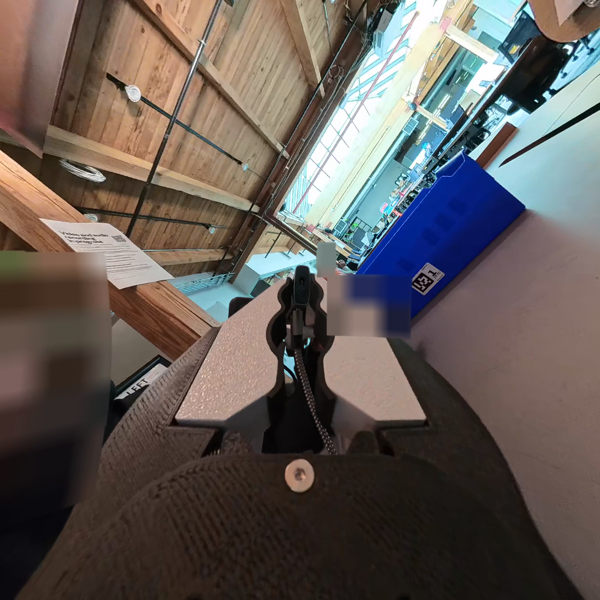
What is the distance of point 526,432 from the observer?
132 millimetres

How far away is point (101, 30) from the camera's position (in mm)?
1936

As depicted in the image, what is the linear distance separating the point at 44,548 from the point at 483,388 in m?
0.43

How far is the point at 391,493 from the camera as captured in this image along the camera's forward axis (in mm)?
47

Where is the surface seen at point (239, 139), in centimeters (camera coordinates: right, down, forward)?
(-97.3, -256.5, 403.2)

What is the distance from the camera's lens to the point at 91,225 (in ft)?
3.74

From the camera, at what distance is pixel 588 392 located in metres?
0.12

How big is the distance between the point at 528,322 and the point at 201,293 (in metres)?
5.16

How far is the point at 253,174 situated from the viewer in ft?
16.38

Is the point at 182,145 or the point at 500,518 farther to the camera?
the point at 182,145

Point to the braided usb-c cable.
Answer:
(311,400)

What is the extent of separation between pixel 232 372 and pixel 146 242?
14.588 ft

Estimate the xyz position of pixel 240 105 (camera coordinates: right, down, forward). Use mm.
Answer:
(-755, -2479, 3208)

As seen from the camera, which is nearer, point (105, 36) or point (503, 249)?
point (503, 249)

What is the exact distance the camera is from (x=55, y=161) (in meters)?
2.18

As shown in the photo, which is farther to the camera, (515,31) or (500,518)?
(515,31)

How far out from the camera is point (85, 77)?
6.677 feet

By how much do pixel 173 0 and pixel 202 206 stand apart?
240.1 centimetres
